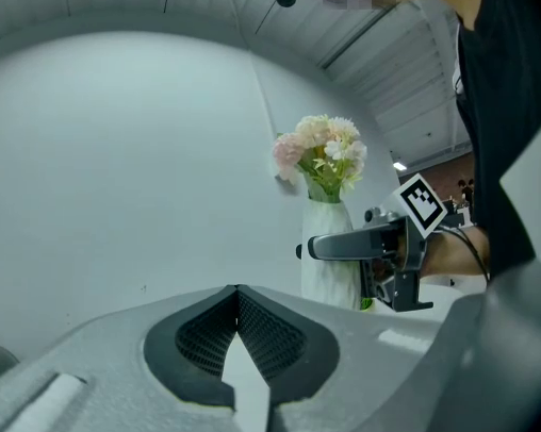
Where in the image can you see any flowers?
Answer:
x=321, y=149
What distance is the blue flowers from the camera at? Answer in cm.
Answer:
Not in this picture.
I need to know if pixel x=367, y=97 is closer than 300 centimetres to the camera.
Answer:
Yes.
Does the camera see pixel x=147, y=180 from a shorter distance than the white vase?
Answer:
No.
